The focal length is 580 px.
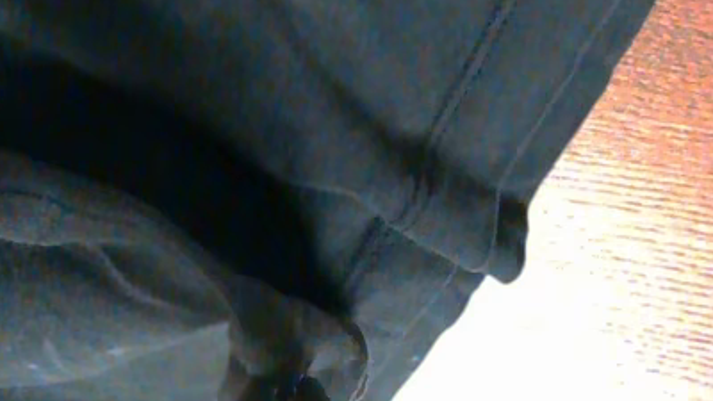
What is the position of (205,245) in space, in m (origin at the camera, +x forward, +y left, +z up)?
(0.147, 0.039, -0.012)

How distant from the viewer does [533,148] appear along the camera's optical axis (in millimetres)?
147

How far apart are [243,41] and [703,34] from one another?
0.105 metres

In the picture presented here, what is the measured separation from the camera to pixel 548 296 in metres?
0.167

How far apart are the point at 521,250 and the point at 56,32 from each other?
0.416 feet

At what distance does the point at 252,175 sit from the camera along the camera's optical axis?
0.143 metres

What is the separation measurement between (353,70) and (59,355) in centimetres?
10.9

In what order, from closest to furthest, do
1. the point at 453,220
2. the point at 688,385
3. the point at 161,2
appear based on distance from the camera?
the point at 161,2 < the point at 453,220 < the point at 688,385

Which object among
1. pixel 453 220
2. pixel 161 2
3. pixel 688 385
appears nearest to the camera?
pixel 161 2

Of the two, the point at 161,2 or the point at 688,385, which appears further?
the point at 688,385

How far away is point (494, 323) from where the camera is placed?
16.9 centimetres

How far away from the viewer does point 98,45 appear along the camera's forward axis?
0.127 m

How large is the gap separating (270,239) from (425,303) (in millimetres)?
47

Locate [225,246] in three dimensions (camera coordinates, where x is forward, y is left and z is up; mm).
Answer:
(148, 34, -12)

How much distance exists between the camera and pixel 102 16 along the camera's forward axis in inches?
4.90

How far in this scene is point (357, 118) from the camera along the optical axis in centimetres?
14.0

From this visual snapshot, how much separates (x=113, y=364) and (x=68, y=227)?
45 millimetres

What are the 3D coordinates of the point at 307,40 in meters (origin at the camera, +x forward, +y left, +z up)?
(0.132, 0.011, 0.037)

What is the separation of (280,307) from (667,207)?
10.3 centimetres

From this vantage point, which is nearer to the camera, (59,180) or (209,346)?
(59,180)

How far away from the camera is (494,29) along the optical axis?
5.30 inches

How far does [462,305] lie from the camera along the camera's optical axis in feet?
0.541
